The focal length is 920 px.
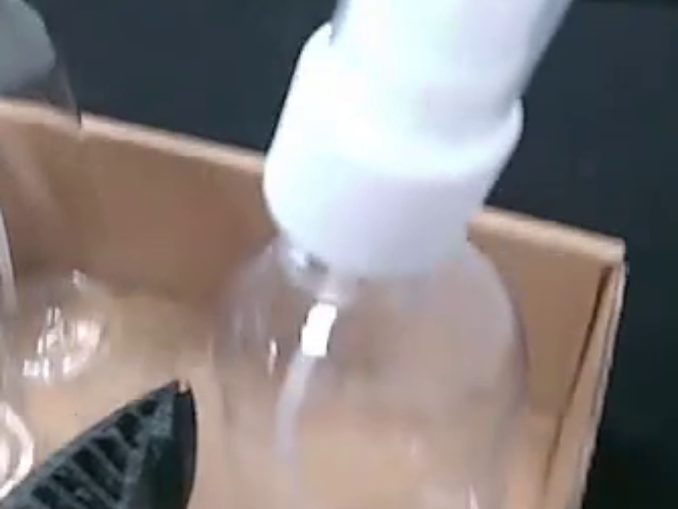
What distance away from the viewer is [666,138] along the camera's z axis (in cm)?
26.6

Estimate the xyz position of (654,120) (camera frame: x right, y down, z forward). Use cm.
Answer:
(9.1, -3.8, 27.2)

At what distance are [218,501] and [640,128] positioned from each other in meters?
0.160

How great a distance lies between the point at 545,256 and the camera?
0.187 meters

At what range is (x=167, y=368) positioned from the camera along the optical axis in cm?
23.1

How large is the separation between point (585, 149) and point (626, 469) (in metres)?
0.104

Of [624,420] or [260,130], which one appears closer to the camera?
[624,420]

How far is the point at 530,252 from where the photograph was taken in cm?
18.8

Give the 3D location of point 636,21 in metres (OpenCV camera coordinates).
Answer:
(0.096, -0.075, 0.306)

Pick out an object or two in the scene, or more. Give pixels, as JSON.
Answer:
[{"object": "capped bottle", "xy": [366, 406]}]

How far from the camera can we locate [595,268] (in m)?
0.183

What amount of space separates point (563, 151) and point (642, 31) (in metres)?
0.064

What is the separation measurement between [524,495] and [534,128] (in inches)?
4.63

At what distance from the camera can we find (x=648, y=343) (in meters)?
0.216

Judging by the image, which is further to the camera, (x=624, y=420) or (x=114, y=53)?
(x=114, y=53)

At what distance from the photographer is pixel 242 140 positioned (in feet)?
0.918

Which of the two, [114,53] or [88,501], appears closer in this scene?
[88,501]

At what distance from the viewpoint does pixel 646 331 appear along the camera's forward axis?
0.219 m
